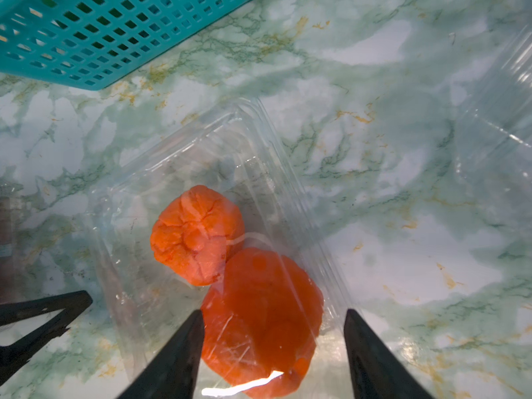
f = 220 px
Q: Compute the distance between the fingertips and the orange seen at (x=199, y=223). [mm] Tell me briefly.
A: 76 mm, roughly.
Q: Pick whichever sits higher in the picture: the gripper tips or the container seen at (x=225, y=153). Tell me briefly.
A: The container seen at (x=225, y=153) is higher in the picture.
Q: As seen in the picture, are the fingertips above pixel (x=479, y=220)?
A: No.
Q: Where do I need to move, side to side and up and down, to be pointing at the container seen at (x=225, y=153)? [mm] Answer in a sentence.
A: Shift it 38 mm left and 31 mm up.
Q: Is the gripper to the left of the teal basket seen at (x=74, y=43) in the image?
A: no
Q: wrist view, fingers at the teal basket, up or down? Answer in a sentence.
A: I'd say up.
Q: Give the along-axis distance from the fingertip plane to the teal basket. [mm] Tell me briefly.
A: 135 mm or so.
